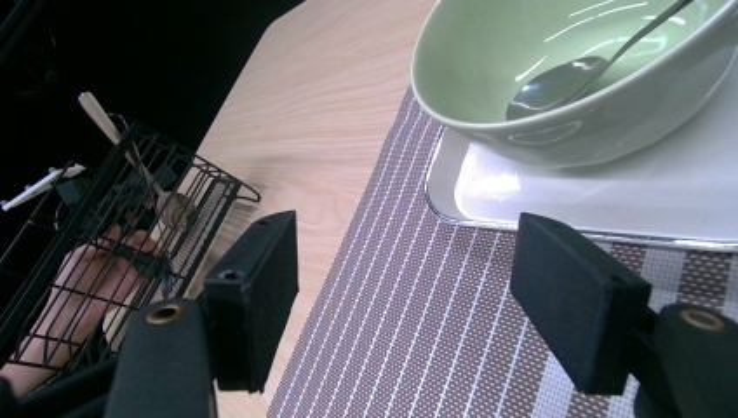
[request] What's the distance between the surface at <561, 279> and the surface at <542, 138>?
[reply] 0.060 m.
[request] i need the depth for the surface at <270, 394>
[reply] 0.247 m.
[request] how far away is the surface at <28, 303> from the camera in this shot
[reply] 0.282 m.
